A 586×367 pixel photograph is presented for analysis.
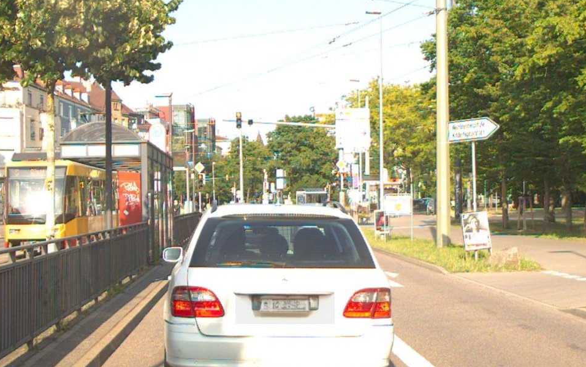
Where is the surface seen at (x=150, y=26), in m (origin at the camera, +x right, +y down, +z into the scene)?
(-1.88, -1.97, 12.99)

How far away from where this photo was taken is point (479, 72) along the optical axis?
137 ft

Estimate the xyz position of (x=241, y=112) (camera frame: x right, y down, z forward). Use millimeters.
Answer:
(-2682, -3551, 51513)

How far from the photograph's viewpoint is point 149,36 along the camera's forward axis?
501 inches

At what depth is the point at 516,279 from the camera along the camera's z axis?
19.7m

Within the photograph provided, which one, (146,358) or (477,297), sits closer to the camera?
(146,358)

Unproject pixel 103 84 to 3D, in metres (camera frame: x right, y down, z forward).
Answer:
(-2.59, -1.28, 13.47)

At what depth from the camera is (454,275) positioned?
21.8 m

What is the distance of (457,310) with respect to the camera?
1440 centimetres

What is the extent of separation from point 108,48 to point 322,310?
6.43m

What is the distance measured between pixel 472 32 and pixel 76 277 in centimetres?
3087

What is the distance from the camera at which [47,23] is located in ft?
39.3

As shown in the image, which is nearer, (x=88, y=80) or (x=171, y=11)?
(x=88, y=80)

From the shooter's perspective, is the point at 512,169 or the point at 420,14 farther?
the point at 512,169

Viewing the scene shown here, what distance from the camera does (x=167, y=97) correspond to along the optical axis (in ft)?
101

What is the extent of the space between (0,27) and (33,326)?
4.71 m

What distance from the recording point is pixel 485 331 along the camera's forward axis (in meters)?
11.9

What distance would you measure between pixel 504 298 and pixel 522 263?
627 centimetres

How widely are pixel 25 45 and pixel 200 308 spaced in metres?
6.39

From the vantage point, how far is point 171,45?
13.6 m

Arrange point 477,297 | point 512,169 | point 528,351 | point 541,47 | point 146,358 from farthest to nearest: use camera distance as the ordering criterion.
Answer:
point 512,169 → point 541,47 → point 477,297 → point 528,351 → point 146,358

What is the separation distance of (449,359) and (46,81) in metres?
6.15

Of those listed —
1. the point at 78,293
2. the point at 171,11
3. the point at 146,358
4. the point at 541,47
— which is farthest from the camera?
the point at 541,47
